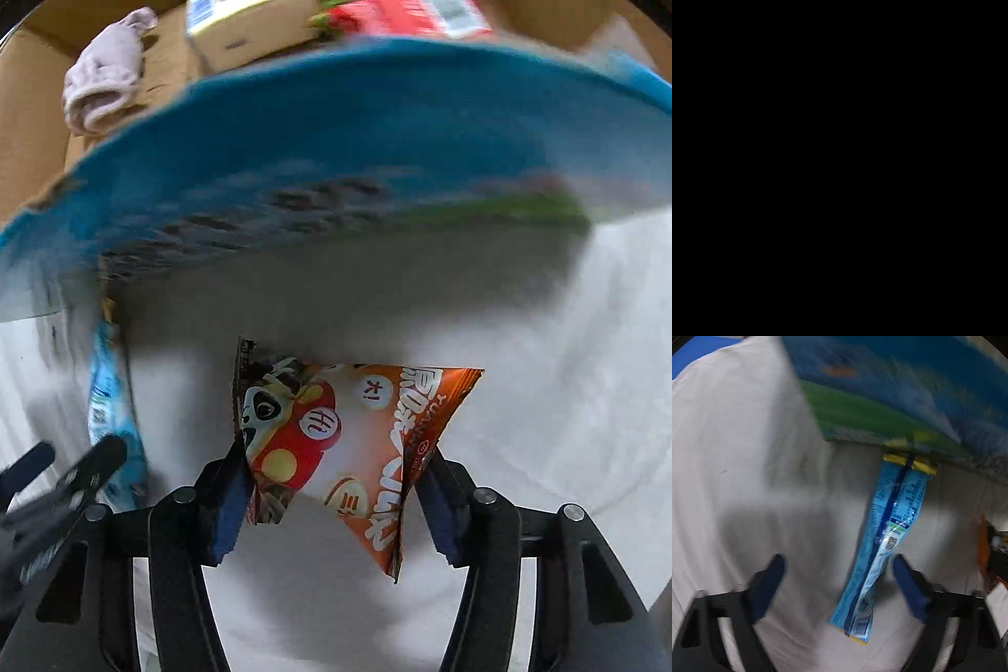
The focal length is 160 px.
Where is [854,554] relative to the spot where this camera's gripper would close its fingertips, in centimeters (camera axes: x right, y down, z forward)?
(1.0, -0.5, -2.6)

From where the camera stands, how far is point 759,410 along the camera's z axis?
0.345ft

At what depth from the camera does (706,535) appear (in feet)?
0.374

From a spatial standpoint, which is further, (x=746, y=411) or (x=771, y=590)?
(x=746, y=411)

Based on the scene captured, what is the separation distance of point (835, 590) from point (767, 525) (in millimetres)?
70

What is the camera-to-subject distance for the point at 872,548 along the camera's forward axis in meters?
0.095

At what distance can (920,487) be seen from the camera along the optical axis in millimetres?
89

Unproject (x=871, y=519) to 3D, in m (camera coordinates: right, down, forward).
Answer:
(0.020, 0.010, 0.097)

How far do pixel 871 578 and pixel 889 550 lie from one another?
22mm

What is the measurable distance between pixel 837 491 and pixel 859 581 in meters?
0.062

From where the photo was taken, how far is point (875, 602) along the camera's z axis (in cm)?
10.4

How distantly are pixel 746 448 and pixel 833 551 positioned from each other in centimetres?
10.5

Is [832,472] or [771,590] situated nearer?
[771,590]

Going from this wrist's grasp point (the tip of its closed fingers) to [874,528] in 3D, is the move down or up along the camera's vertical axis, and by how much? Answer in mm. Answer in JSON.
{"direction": "up", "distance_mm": 24}

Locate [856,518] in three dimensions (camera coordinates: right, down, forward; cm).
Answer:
(1.1, 0.9, 10.1)

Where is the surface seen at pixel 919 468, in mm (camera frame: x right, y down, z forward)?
(50, -23, 90)

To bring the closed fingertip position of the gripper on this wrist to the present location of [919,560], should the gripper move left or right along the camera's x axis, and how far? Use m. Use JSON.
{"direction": "right", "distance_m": 0.058}

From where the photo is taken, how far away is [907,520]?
89 mm

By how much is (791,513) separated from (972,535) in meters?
0.145

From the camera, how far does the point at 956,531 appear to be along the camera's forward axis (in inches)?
3.80

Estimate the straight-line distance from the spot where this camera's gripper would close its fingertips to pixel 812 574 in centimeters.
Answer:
3.3

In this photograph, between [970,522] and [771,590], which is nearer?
[771,590]

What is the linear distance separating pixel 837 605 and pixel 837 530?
0.060 metres

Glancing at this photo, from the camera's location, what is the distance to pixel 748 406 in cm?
10.5

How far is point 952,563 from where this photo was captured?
0.318 ft
